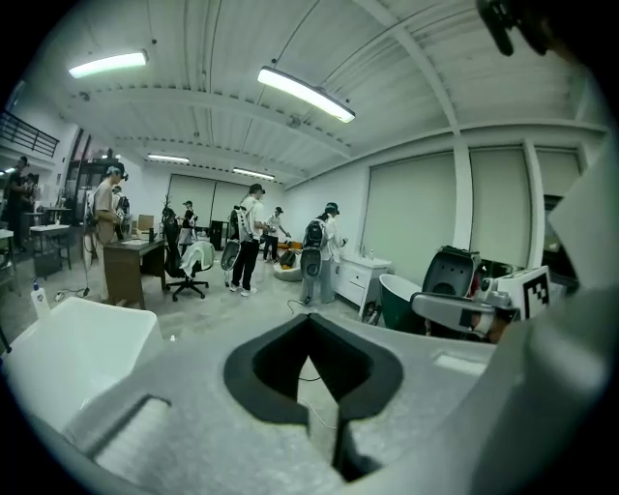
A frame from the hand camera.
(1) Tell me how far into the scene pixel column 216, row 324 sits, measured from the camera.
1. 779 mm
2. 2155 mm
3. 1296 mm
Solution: 3
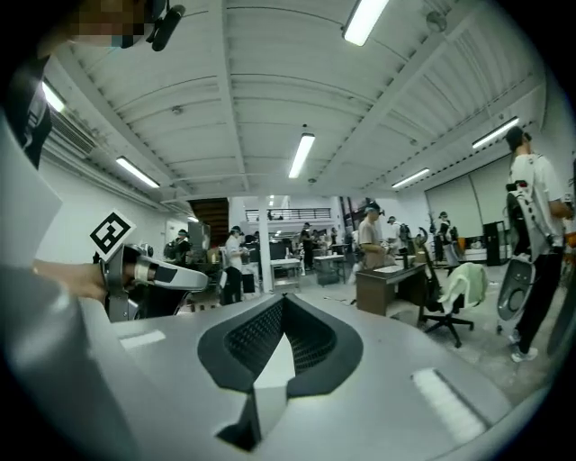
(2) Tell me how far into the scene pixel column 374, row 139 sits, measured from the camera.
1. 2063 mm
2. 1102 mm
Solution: 1
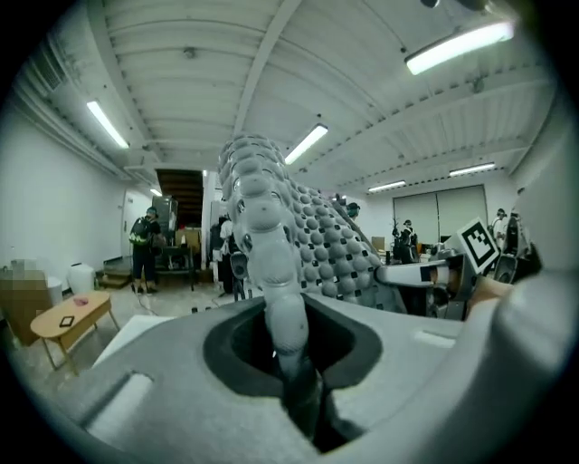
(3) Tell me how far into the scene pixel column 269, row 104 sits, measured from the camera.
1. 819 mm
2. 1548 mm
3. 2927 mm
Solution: 2
